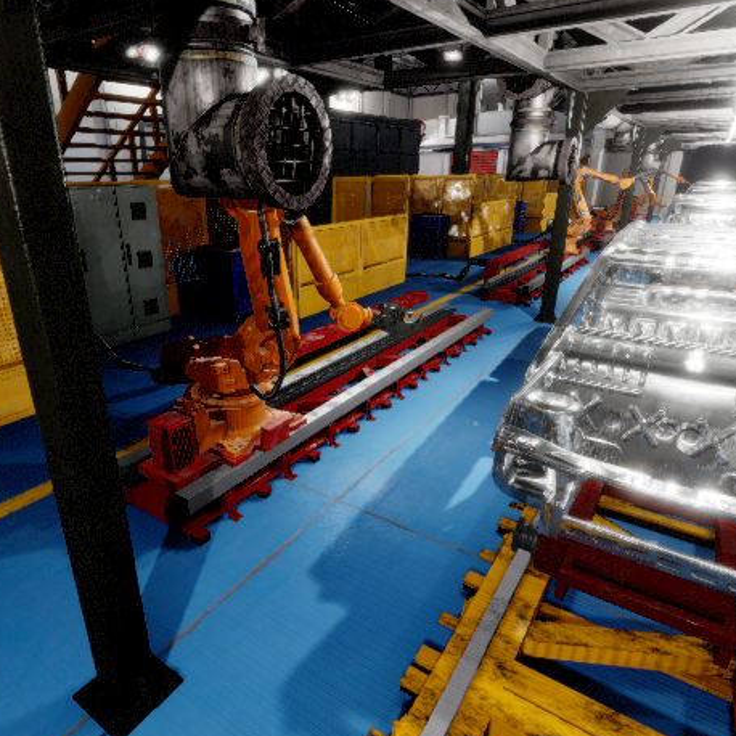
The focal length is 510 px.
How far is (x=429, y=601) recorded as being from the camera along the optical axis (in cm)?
304

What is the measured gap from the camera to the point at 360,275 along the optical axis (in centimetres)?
1029

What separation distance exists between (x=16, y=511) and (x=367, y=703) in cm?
293

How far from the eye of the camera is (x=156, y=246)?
24.7 feet

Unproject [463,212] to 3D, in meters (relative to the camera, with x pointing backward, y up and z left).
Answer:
(-14.99, 4.40, -2.65)

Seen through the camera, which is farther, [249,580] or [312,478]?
[312,478]

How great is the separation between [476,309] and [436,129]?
24.9 m

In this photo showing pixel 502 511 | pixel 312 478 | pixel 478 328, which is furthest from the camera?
pixel 478 328

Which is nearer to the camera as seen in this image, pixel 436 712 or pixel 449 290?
pixel 436 712

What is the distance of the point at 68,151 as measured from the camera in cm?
2004

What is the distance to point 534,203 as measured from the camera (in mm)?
21578

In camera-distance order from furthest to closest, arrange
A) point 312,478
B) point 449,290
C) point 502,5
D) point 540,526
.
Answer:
point 449,290 → point 502,5 → point 312,478 → point 540,526

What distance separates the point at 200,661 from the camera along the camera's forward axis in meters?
2.57

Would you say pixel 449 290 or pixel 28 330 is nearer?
pixel 28 330

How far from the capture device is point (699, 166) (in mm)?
35069

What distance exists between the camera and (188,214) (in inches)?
346

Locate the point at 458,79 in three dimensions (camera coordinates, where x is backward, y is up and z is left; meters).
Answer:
(-6.52, 3.55, -1.09)

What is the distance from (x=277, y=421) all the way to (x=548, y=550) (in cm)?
200

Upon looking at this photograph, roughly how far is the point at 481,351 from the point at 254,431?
432 centimetres

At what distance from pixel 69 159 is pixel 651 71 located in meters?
8.48

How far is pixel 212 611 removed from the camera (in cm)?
288

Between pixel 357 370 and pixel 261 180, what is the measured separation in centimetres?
394

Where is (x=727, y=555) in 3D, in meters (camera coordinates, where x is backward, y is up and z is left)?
(-3.01, -1.03, -1.96)
